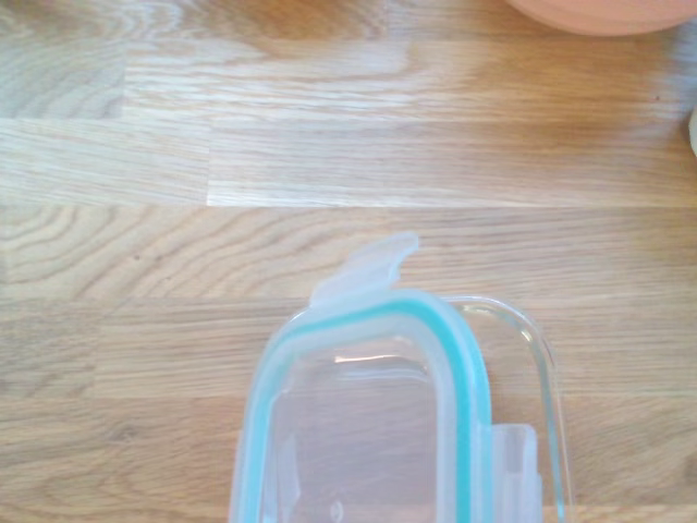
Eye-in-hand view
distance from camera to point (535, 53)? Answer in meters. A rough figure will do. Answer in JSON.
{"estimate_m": 0.39}
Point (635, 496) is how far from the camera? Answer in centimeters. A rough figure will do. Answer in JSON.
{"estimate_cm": 32}
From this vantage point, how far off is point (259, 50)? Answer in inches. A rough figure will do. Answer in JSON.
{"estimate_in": 15}
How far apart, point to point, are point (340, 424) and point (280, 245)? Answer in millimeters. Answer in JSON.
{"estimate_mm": 99}
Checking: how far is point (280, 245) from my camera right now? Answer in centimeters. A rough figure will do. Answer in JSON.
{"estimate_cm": 35}
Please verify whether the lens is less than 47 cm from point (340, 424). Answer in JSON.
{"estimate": true}
